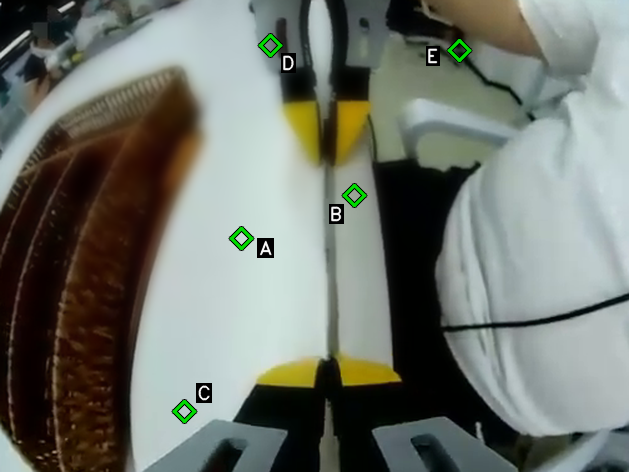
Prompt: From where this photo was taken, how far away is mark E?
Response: 1865 mm

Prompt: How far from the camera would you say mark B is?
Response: 165 mm

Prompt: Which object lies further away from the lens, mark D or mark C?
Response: Mark D

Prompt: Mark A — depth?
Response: 152 mm

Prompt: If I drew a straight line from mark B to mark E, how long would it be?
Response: 2893 mm

